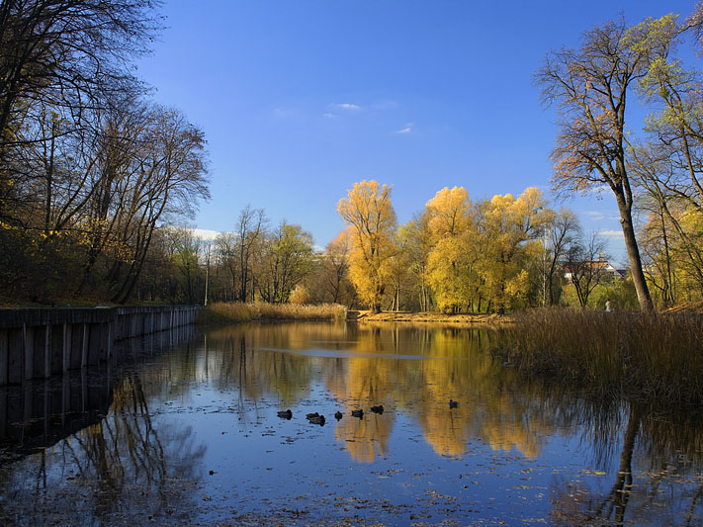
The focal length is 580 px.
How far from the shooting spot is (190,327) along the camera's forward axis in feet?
129

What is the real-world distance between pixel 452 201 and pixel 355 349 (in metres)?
31.1

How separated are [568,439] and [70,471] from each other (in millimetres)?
6614

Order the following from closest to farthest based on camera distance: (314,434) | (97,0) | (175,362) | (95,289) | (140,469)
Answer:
(140,469) → (314,434) → (97,0) → (175,362) → (95,289)

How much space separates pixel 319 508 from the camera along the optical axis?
5.24 m

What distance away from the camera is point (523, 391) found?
12.8 metres

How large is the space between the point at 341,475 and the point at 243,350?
16.0 metres

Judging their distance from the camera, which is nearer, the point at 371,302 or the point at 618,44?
the point at 618,44

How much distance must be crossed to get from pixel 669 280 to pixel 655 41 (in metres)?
21.1

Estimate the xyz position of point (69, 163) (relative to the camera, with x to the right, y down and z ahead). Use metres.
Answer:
(-6.76, -2.39, 13.80)

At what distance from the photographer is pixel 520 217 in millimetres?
48995

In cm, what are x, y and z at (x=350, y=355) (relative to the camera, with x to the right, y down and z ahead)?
(-4, 324, 2030)

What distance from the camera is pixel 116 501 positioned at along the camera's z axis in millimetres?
5291

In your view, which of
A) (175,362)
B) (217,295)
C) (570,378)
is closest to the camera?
(570,378)

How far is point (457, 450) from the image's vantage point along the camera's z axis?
761 cm

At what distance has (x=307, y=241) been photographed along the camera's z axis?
72.0m

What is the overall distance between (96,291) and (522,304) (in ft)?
111

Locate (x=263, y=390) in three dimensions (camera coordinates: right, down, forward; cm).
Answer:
(-190, 274, 1246)

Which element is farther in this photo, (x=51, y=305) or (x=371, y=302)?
(x=371, y=302)

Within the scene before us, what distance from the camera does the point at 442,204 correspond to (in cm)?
5161

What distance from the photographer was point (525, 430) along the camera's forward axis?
899cm

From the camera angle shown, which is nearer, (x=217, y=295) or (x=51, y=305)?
(x=51, y=305)

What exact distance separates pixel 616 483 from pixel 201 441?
17.0 ft
